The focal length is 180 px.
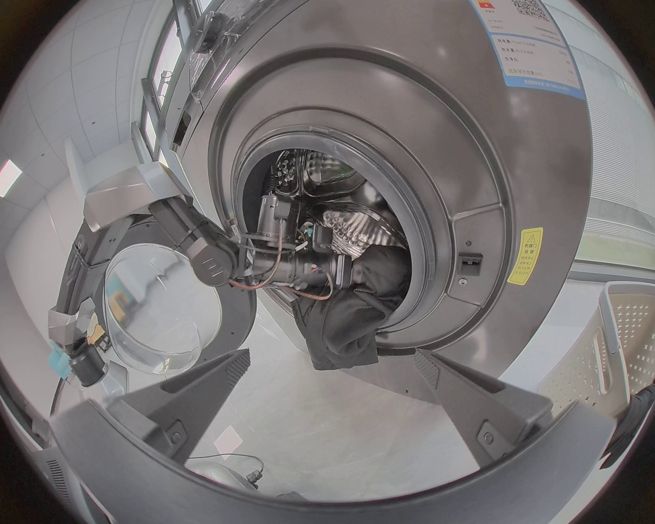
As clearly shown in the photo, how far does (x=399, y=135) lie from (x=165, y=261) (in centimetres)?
41.3

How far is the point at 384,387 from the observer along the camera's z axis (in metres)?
0.428

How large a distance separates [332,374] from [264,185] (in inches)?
22.92

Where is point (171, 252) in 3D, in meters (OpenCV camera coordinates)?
(-0.311, -0.017, 0.280)

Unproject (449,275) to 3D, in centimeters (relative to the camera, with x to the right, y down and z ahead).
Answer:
(12.0, 1.4, 15.4)

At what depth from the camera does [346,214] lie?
53.5 centimetres

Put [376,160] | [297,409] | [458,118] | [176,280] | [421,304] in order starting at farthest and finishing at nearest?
1. [297,409]
2. [176,280]
3. [421,304]
4. [376,160]
5. [458,118]

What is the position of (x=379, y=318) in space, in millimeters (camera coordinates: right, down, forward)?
(70, 77, 228)

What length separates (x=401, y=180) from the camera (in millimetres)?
129

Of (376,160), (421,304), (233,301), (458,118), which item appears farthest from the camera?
(233,301)

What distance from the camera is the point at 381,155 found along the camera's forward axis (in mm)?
126

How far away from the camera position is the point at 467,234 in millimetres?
123

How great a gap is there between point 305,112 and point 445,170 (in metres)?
0.129

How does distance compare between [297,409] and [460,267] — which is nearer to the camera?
[460,267]

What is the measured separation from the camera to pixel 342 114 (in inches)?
4.71

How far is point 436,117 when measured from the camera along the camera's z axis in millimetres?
86

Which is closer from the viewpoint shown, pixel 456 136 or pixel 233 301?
pixel 456 136

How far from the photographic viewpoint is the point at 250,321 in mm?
412

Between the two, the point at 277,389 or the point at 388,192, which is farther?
the point at 277,389

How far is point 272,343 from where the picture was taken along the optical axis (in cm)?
72.2

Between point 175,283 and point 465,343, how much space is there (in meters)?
0.489

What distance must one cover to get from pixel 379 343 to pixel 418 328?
0.328 ft

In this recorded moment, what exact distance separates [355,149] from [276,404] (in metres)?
0.705
